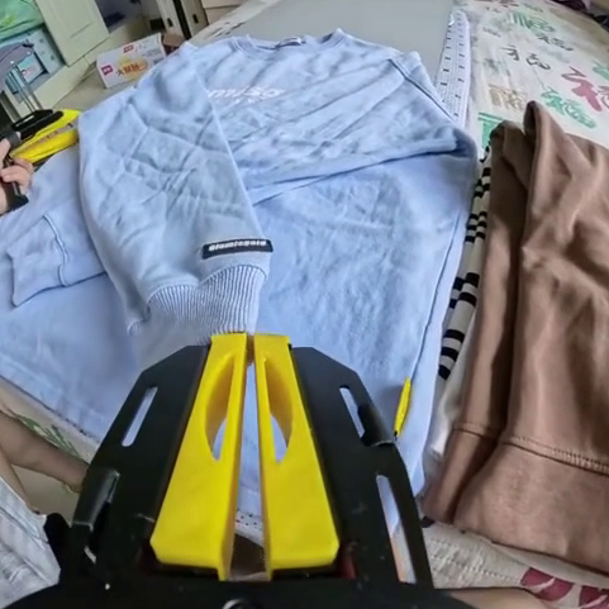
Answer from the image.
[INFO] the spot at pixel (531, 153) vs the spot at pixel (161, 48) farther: The spot at pixel (161, 48).
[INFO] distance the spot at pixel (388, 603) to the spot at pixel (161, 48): 276.4 centimeters.
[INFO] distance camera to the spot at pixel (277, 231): 40.4 centimeters.
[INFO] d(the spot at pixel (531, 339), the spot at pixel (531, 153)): 24.1 centimeters.
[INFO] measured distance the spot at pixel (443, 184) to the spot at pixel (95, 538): 48.0 centimeters.
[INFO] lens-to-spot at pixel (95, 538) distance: 5.2 centimeters.
